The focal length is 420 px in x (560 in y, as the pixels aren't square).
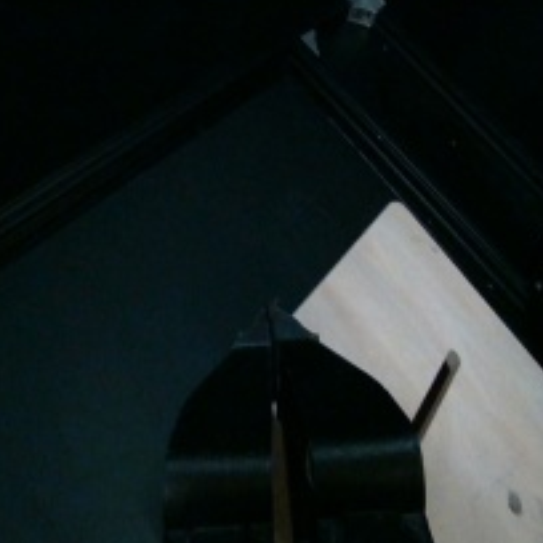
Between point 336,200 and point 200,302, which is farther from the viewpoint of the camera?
point 336,200

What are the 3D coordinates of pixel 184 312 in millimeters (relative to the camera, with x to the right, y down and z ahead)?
(-64, 23, 307)

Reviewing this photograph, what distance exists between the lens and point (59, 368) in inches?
10.27

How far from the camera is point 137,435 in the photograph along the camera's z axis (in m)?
0.262

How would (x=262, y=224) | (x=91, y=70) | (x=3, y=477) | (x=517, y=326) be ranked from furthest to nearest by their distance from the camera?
(x=517, y=326), (x=262, y=224), (x=91, y=70), (x=3, y=477)

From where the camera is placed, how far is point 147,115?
34.1cm

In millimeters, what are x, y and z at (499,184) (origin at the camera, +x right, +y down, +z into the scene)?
(277, -79, 519)

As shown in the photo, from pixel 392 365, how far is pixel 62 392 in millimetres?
198

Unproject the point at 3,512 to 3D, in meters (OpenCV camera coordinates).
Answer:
(-0.147, 0.100, 0.221)

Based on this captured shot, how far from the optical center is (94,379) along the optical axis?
0.874ft

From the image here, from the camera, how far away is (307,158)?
0.423m

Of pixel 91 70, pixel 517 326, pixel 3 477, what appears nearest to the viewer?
pixel 3 477

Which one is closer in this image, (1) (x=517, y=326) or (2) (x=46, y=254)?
(2) (x=46, y=254)

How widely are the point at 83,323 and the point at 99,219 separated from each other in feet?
0.219

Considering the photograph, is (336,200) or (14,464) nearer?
(14,464)

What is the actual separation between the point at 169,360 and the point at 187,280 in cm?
5.2

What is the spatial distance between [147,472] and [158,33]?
231 mm

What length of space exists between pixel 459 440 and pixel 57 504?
22.0 centimetres

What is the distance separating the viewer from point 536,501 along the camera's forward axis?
0.213 meters

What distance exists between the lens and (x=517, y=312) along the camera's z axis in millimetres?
438

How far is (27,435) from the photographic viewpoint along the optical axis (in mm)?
240

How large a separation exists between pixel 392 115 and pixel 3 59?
1.328 feet

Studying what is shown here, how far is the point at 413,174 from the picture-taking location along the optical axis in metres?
0.455
